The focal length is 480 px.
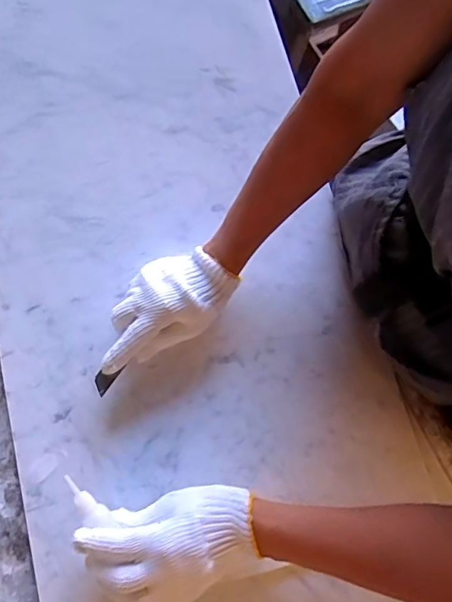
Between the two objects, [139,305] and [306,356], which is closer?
[139,305]

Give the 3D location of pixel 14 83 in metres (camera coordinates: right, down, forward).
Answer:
(-0.253, -0.260, 0.538)

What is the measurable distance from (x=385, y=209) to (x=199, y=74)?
0.970ft

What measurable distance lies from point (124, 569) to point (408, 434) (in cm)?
30.8

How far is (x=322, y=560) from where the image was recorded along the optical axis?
1.238ft

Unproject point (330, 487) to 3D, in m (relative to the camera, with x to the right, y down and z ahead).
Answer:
(0.101, 0.185, 0.495)

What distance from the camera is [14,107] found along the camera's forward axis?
1.742 ft

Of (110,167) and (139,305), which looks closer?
(139,305)

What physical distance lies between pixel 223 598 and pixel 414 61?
486 mm

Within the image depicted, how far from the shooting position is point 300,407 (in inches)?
20.26

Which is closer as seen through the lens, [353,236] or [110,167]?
[353,236]

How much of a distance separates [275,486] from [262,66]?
0.48 m

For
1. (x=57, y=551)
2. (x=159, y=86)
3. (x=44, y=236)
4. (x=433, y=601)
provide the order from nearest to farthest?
(x=433, y=601) → (x=57, y=551) → (x=44, y=236) → (x=159, y=86)

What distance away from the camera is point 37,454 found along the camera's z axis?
0.46 metres

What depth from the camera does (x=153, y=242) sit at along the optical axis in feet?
1.73

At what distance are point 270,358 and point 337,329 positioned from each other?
0.261ft

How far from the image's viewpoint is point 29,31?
55.6 cm

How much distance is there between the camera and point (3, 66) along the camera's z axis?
1.769ft

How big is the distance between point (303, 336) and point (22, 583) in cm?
37.8

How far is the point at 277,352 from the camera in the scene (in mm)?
521

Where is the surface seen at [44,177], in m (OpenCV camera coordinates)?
(-0.210, -0.142, 0.523)

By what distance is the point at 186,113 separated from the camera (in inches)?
22.21

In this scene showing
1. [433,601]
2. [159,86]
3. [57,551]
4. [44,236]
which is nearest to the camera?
[433,601]
